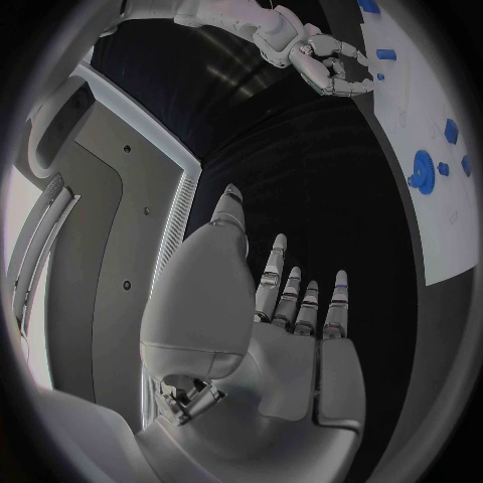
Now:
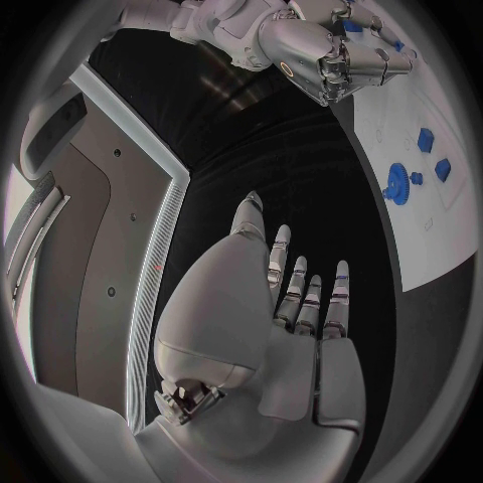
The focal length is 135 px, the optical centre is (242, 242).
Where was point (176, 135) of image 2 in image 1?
[186, 127]
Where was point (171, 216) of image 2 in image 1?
[184, 208]
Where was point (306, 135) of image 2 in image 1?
[320, 120]
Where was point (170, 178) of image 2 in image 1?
[181, 170]
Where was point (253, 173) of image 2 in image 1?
[266, 161]
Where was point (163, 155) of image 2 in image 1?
[173, 148]
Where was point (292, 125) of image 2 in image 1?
[304, 110]
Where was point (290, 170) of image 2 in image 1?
[304, 157]
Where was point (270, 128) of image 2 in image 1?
[281, 114]
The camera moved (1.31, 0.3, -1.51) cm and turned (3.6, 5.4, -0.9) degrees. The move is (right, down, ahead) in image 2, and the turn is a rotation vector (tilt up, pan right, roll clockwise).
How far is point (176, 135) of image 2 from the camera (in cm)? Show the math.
Same point in image 1: (186, 127)
Lens distortion: too large to triangulate
Depth by eye ≈ 124.6 cm
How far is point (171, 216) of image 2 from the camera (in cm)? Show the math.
Same point in image 1: (184, 208)
Lens distortion: too large to triangulate
Depth by eye ≈ 142.1 cm
